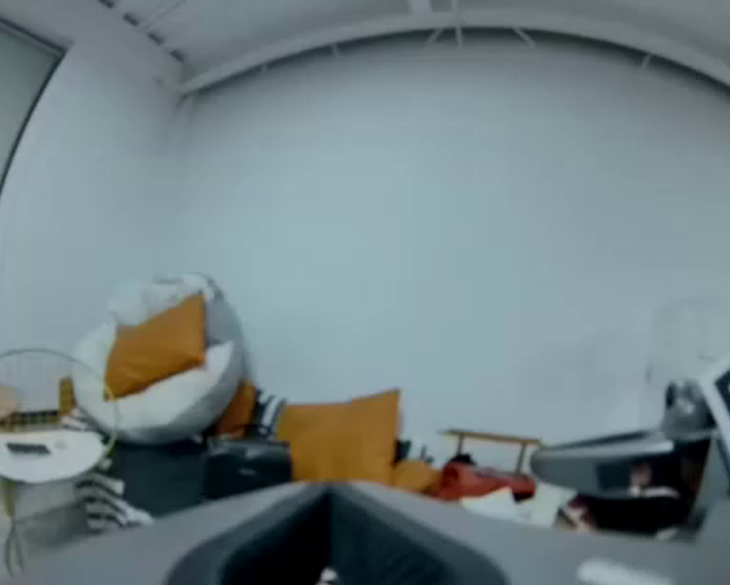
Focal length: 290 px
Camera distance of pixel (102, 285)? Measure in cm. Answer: 156.2 centimetres
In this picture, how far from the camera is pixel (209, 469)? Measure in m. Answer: 0.557 metres
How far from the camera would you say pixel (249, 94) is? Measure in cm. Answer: 185.6 centimetres
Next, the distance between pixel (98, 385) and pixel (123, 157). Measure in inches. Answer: 69.0 inches
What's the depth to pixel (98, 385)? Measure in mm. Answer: 865 millimetres
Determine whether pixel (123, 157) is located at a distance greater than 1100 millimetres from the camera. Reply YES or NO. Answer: YES
